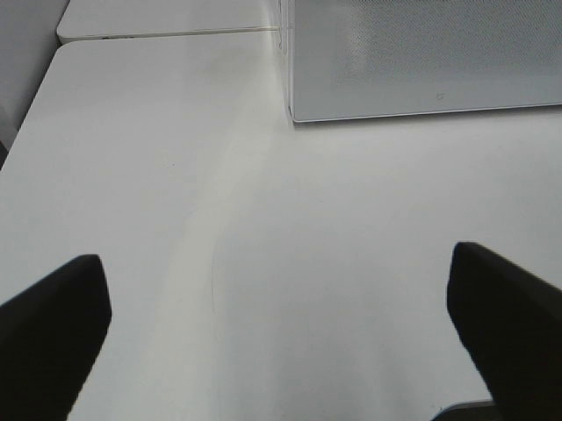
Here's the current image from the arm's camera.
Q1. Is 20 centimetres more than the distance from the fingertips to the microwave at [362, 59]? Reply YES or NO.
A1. NO

